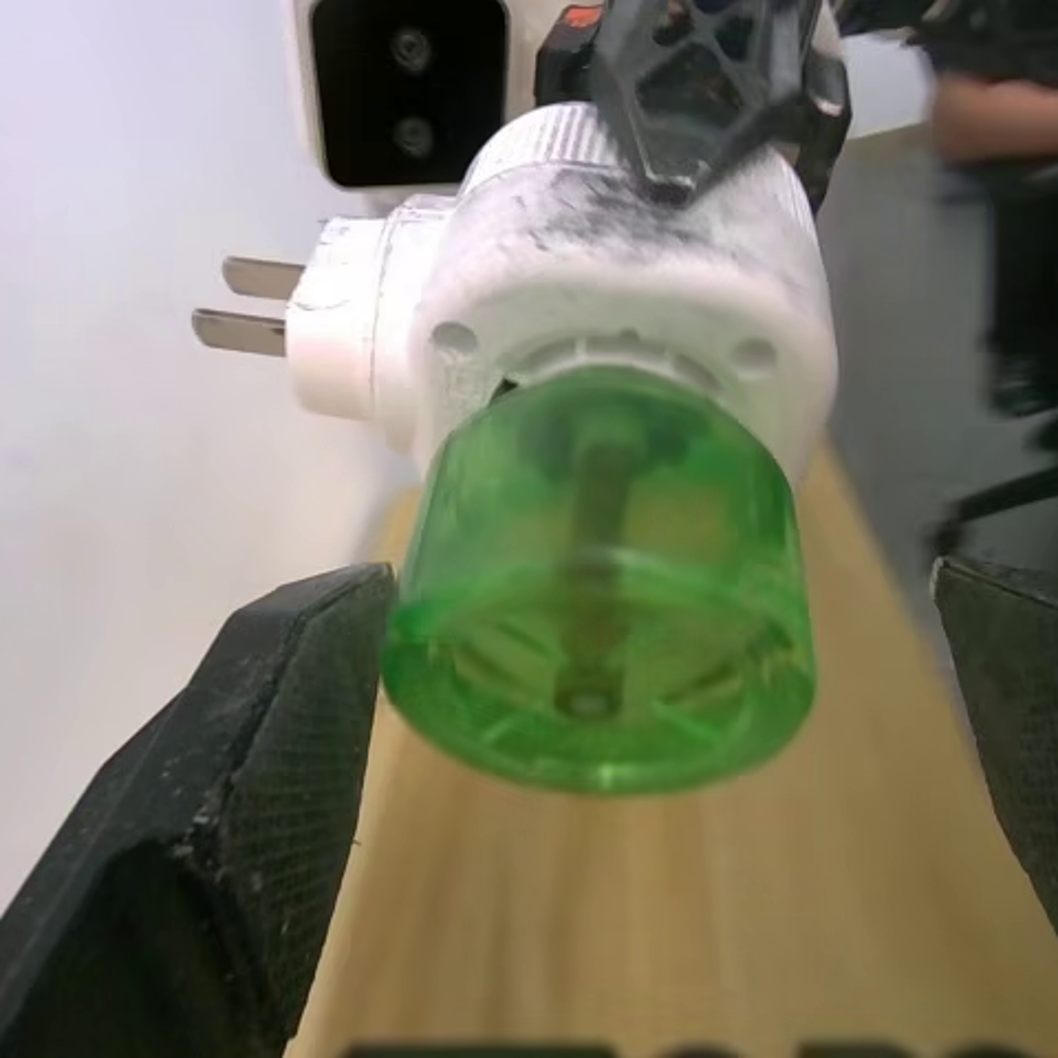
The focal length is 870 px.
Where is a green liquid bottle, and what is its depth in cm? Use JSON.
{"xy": [600, 633], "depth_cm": 8.9}
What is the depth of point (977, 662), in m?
0.091
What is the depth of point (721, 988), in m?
0.258
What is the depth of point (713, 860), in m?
0.296
